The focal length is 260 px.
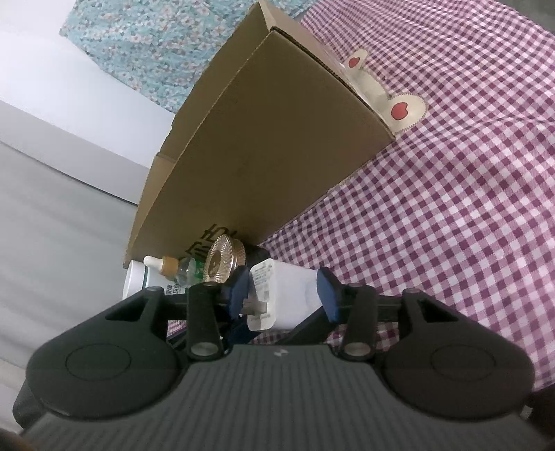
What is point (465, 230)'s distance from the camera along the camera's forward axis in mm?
116

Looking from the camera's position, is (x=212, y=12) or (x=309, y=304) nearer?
(x=309, y=304)

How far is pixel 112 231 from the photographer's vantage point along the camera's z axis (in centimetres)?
118.0

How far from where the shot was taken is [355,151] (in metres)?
0.182

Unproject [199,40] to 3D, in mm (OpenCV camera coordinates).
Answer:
(-486, -1022, 1246)

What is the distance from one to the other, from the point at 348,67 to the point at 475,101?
16.4cm

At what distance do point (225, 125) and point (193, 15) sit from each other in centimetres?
150.9

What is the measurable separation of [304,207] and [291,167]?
2.03 inches

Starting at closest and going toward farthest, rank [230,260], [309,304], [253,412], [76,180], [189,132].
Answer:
[253,412], [309,304], [230,260], [189,132], [76,180]

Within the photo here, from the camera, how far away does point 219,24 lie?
3.888 ft

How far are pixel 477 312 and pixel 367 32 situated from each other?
310 millimetres

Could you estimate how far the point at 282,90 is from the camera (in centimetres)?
13.9

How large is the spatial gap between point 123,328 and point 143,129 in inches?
59.68

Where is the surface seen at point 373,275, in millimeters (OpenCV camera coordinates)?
(59, 41, 156)

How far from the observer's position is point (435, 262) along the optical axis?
125 millimetres

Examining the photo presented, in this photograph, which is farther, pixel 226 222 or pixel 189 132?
pixel 189 132

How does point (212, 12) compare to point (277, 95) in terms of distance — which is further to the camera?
point (212, 12)

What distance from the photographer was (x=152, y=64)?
1294 mm

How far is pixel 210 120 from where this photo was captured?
5.86 inches

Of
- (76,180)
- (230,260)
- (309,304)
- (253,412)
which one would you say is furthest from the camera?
(76,180)

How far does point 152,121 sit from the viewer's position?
1.363 metres

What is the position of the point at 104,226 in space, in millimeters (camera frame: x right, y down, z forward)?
(-941, 78, 1155)

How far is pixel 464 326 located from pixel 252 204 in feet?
0.605
